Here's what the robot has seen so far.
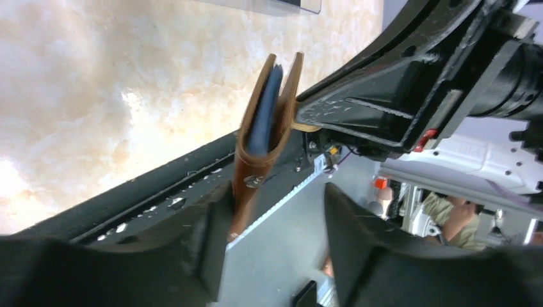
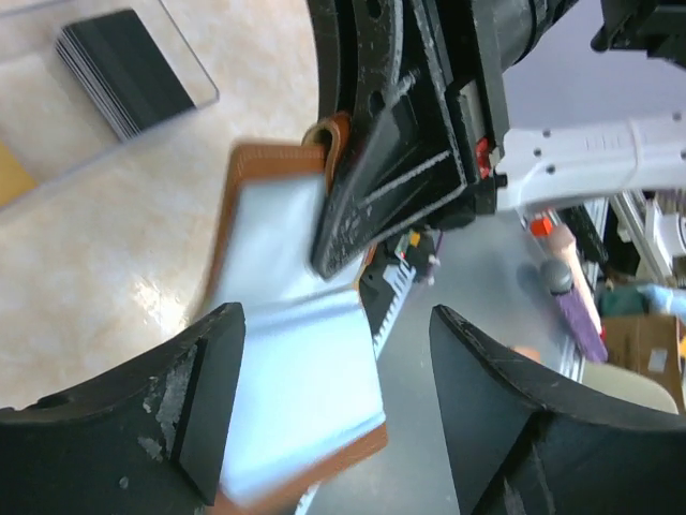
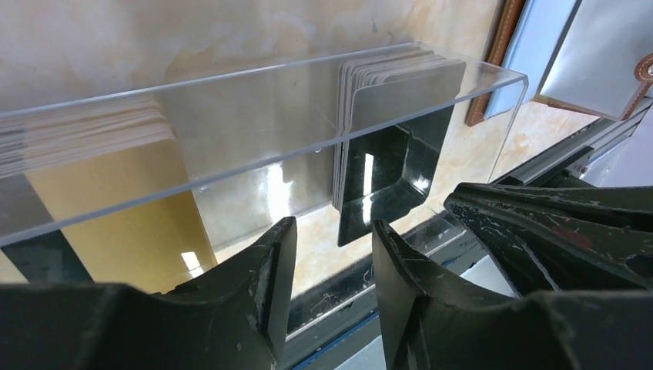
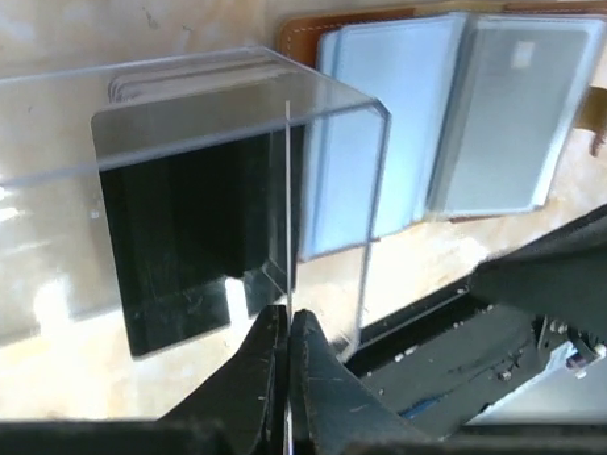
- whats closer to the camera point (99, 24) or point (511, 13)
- Point (99, 24)
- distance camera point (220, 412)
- 0.079 meters
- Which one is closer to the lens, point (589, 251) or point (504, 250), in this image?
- Point (589, 251)
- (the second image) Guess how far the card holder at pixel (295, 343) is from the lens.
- 0.201 meters
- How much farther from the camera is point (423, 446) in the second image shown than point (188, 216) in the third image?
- 0.410 meters
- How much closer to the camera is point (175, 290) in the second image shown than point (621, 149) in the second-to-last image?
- 0.277 meters
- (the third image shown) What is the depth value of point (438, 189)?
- 0.287 meters
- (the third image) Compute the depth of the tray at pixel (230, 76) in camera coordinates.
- 0.130 meters
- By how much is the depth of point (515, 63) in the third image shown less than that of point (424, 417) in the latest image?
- 0.160 meters
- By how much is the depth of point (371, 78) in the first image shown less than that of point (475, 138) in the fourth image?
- 0.080 meters
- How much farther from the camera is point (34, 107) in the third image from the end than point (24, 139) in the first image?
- 0.108 meters
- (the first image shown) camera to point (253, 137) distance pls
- 0.126 meters
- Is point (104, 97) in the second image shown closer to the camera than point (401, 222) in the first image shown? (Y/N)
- Y
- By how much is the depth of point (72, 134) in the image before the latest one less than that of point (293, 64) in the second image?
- 0.399 meters
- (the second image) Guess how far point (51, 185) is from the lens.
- 0.305 meters
